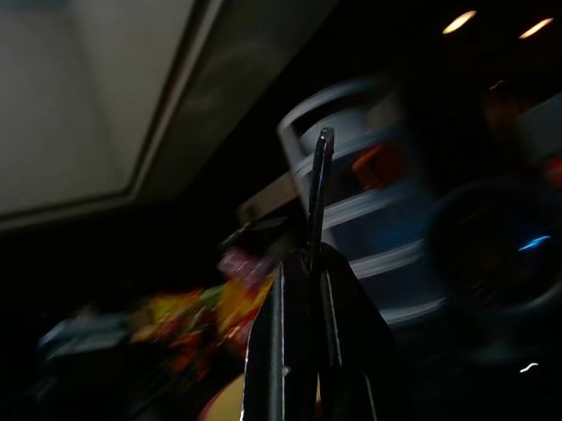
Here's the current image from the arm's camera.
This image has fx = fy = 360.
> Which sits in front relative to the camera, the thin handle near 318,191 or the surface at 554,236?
The thin handle near 318,191 is closer.
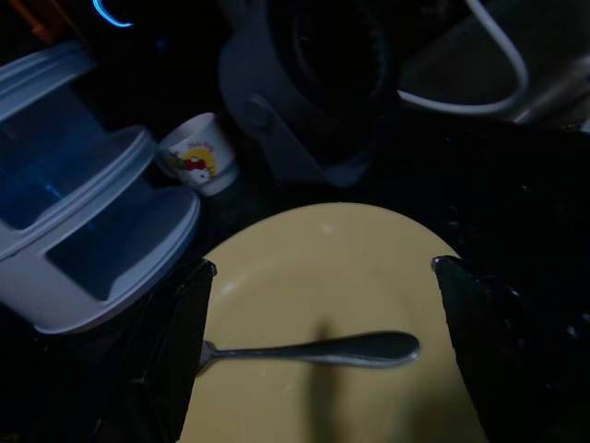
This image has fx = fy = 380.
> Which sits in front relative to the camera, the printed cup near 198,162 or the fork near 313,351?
The fork is closer.
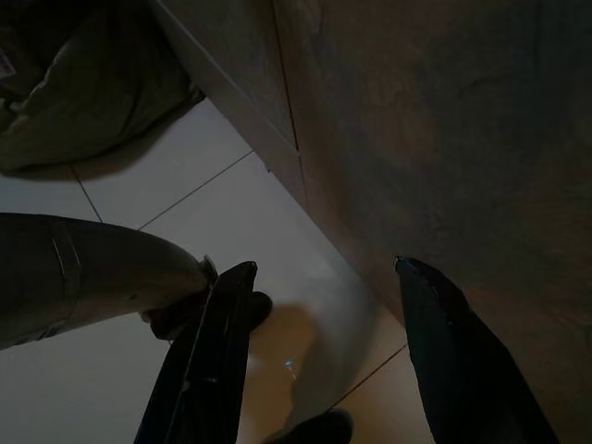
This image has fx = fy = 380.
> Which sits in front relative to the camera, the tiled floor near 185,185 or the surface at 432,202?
The surface at 432,202 is closer.
